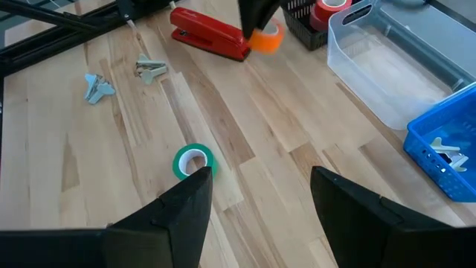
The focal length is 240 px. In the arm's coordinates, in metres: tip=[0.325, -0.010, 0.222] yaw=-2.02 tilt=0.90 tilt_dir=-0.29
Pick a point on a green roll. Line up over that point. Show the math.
Green roll: pixel (195, 150)
Where the gripper would land: (286, 238)
Gap right in the picture ≈ -0.123 m
Gap up in the picture ≈ 0.121 m
Picture right, in the arm's axes = (cos(yaw), sin(yaw)) = (cos(-2.02), sin(-2.02)) = (-0.434, -0.901)
Picture up, in the arm's axes = (-sin(yaw), cos(yaw)) = (0.901, -0.434)
Move = gap right × picture right + gap up × picture up = -0.123 × (-0.434, -0.901) + 0.121 × (0.901, -0.434) = (0.162, 0.058) m
Goal = tip + move = (0.325, -0.010) + (0.162, 0.058) = (0.487, 0.048) m
Distance to move = √(0.162² + 0.058²) = 0.172 m
Lined up already (within 0.02 m)? 0.172 ≥ 0.02, so no
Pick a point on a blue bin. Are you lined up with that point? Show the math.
Blue bin: pixel (447, 122)
Where the gripper would land: (286, 238)
Gap right in the picture ≈ 0.244 m
Gap up in the picture ≈ 0.149 m
Picture right, in the arm's axes = (cos(yaw), sin(yaw)) = (cos(-2.02), sin(-2.02)) = (-0.434, -0.901)
Picture up, in the arm's axes = (-sin(yaw), cos(yaw)) = (0.901, -0.434)
Move = gap right × picture right + gap up × picture up = 0.244 × (-0.434, -0.901) + 0.149 × (0.901, -0.434) = (0.028, -0.285) m
Goal = tip + move = (0.325, -0.010) + (0.028, -0.285) = (0.353, -0.295) m
Distance to move = √(0.028² + (-0.285)²) = 0.286 m
Lined up (within 0.02 m)? 0.286 ≥ 0.02, so no
